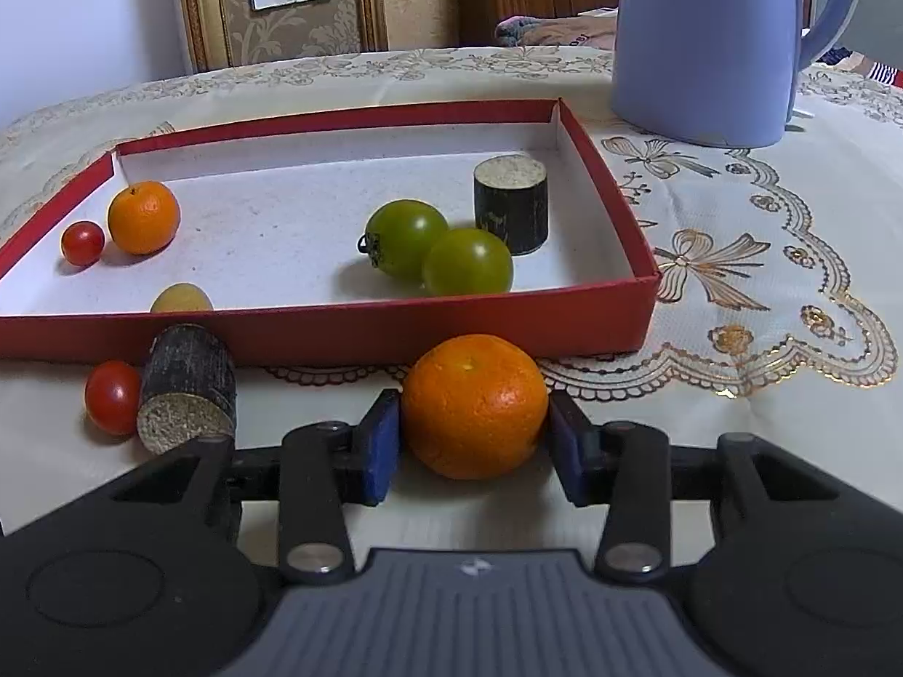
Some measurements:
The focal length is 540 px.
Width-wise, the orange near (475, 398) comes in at 3.5 centimeters.
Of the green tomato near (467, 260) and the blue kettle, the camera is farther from the blue kettle.
